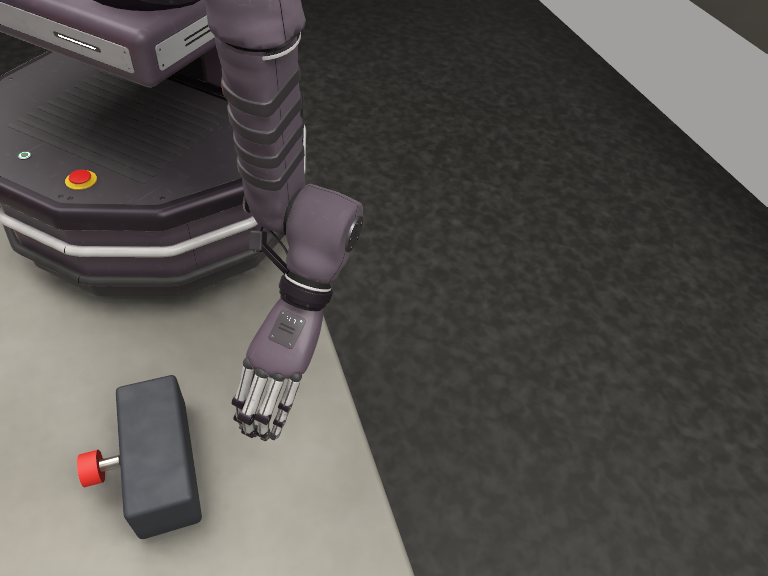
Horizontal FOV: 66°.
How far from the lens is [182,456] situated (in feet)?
2.726

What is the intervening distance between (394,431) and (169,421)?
103.9 cm

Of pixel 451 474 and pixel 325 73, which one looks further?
pixel 325 73

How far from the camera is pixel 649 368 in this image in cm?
205.3

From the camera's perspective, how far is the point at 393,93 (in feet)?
10.099

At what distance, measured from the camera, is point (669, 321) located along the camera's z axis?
220.4 centimetres

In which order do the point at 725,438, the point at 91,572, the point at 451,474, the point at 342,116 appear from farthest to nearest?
the point at 342,116
the point at 725,438
the point at 451,474
the point at 91,572

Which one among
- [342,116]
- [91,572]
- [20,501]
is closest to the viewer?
[91,572]

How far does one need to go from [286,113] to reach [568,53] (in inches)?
135.27

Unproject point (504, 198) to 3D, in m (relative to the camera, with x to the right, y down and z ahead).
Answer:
(0.533, -0.396, 2.593)

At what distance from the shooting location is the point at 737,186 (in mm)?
2803

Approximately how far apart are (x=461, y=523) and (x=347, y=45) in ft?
8.918

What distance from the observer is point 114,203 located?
0.924 meters

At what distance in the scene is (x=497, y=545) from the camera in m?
1.613

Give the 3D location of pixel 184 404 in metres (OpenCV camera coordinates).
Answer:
(-0.327, 0.191, 0.961)

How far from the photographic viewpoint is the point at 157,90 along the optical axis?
1.134 meters

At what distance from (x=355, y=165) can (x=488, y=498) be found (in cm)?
156.8

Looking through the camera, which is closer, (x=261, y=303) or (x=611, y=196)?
(x=261, y=303)

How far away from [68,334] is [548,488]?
4.439 ft

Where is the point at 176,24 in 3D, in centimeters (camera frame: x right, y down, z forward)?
(-27.7, -35.1, 78.1)

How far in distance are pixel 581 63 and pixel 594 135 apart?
0.746 metres

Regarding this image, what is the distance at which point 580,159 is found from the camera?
9.304 feet
